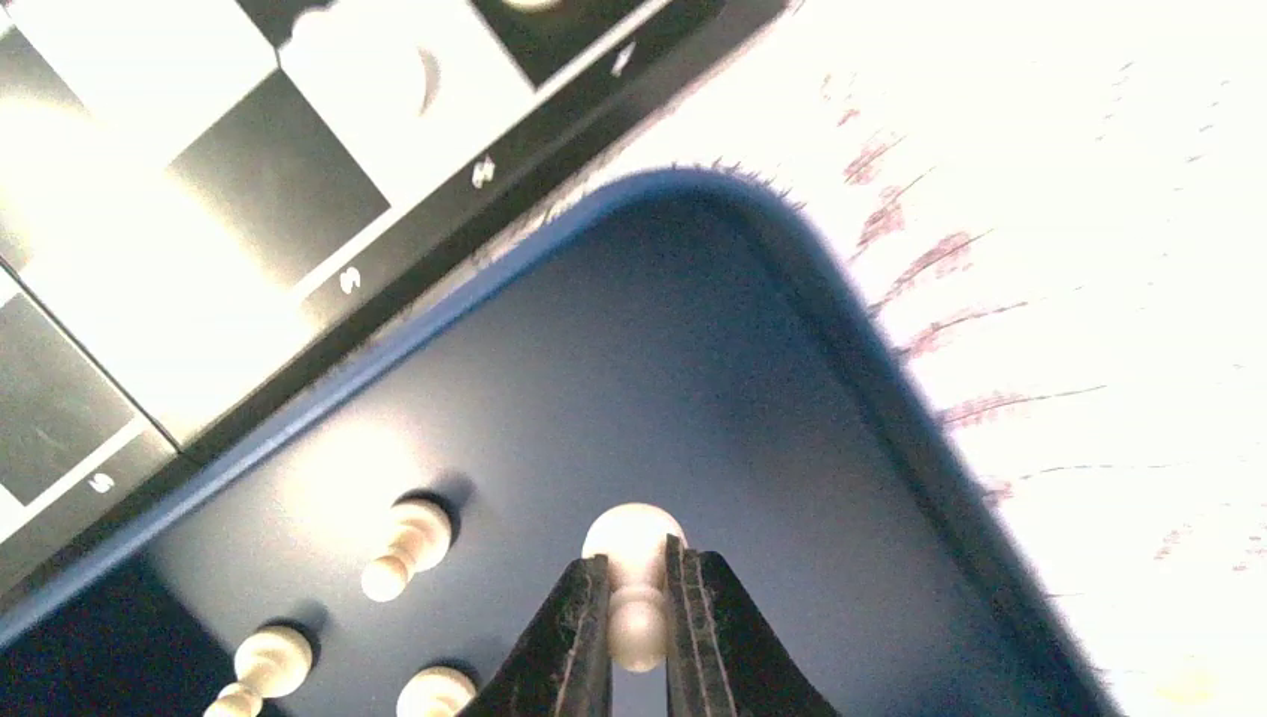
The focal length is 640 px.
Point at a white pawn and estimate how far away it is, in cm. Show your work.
Location: (631, 531)
Edges: (614, 659), (640, 504)
Apparent size = sqrt((640 - 614)**2 + (659 - 504)**2) = 157 px
True size ~ 2.2 cm
Distance from the camera = focal length * true size / apparent size = 640 * 2.2 / 157 = 9.0 cm
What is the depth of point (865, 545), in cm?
14.5
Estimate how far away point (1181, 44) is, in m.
0.126
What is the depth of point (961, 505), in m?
0.144
